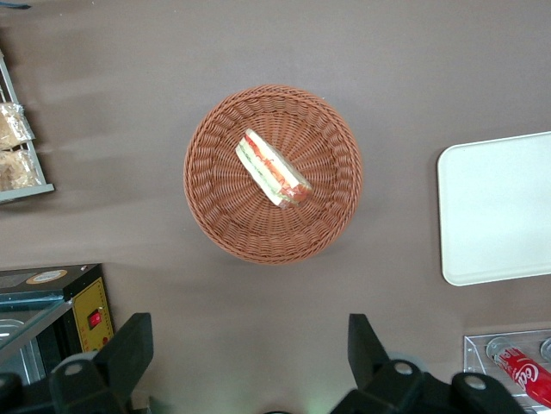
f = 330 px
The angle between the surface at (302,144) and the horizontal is 2°.
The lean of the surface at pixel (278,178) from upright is 53°.
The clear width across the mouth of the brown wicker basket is 0.274 m.
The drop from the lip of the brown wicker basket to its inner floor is 0.048 m.
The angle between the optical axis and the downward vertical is 11°.
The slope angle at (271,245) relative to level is 49°.
